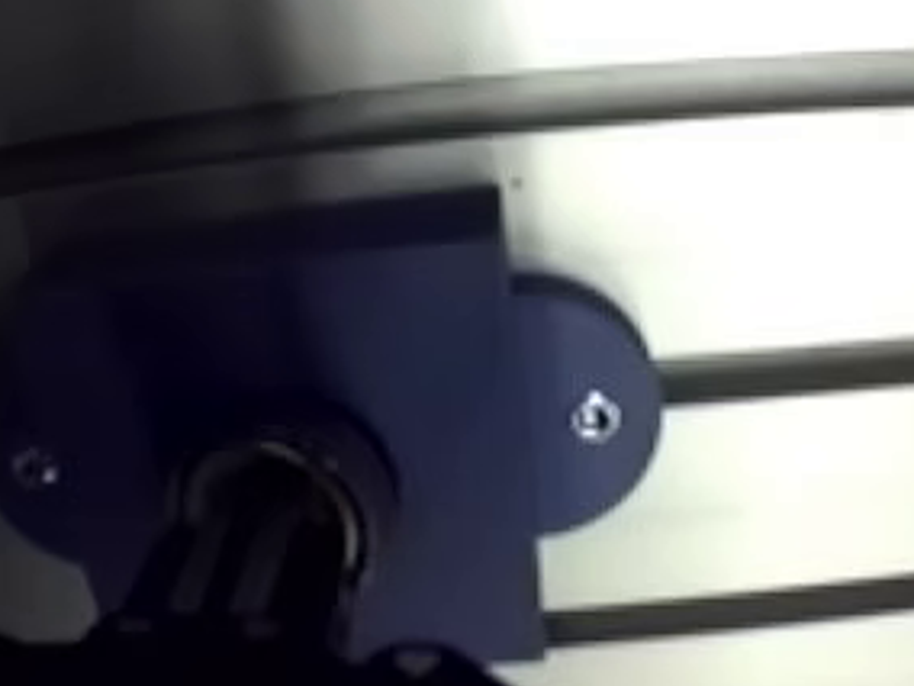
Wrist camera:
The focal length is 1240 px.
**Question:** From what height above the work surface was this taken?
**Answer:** 18.6 cm

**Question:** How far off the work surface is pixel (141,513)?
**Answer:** 2.7 cm

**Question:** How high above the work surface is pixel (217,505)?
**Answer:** 4.1 cm

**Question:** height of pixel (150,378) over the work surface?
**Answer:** 2.6 cm

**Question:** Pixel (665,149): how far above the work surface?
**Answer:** 0.0 cm

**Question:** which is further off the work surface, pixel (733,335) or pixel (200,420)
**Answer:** Pixel (200,420)

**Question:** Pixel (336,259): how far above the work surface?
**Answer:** 2.5 cm

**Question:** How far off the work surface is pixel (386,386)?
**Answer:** 2.6 cm

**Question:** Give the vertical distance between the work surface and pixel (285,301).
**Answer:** 2.5 cm

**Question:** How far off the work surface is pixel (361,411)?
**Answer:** 2.6 cm

